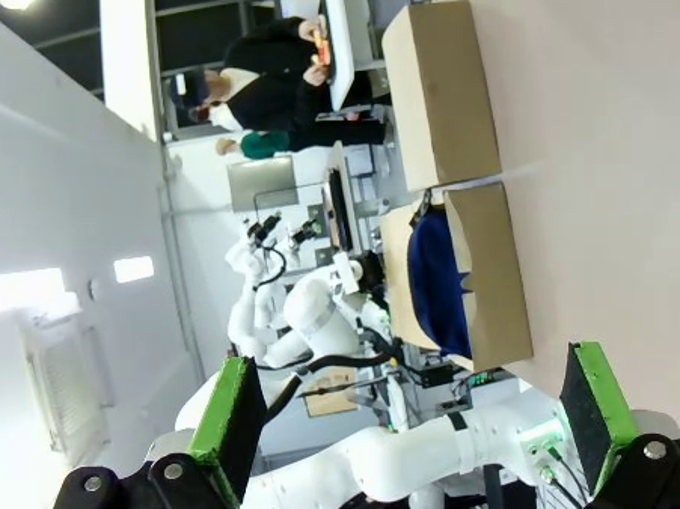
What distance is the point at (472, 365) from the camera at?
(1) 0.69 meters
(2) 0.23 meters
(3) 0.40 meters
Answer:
1
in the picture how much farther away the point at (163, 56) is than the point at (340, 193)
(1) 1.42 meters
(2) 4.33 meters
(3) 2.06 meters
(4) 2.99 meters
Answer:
4
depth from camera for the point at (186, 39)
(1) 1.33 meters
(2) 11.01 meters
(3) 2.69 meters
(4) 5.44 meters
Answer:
4
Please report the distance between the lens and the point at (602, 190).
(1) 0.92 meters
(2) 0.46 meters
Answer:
2
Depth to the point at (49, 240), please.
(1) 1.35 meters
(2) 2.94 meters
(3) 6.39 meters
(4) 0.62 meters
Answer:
2
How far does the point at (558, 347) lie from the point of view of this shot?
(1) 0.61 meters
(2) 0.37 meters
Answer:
1
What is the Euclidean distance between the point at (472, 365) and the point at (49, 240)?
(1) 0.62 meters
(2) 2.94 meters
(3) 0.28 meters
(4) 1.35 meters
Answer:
2
